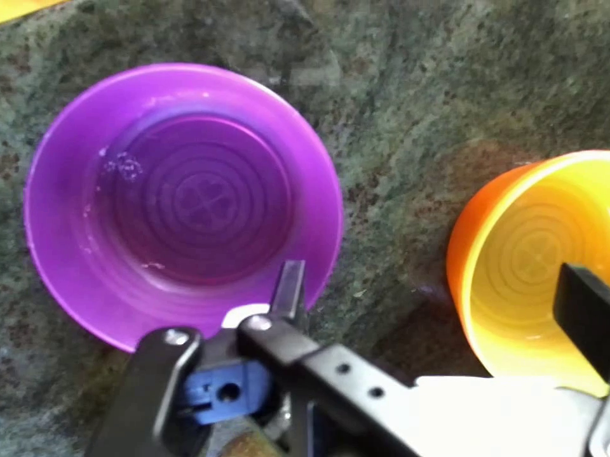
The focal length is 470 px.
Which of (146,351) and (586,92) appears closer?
(146,351)

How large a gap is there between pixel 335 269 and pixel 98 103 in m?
0.133

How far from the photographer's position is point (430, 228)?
246mm

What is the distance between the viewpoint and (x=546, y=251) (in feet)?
0.828

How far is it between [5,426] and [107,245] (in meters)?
0.115

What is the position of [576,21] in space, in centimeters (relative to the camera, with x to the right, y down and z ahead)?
(13.7, -10.5, 22.7)

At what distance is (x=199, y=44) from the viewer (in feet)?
0.706

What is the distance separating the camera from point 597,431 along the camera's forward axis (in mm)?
69

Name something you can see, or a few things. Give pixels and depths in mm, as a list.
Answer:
- lime-green bowl (522, 244): 250 mm
- purple bowl (185, 190): 227 mm

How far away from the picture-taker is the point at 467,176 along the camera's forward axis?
0.241 m

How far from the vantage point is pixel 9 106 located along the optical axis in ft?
0.705

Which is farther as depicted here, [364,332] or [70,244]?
[364,332]

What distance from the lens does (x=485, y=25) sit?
22.3 centimetres

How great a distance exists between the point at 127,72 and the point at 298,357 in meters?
0.127

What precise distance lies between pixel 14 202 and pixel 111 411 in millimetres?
174

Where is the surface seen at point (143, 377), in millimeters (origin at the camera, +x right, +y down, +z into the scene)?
(-32, 30, 96)

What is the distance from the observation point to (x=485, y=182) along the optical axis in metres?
0.243

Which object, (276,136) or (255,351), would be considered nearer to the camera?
(255,351)
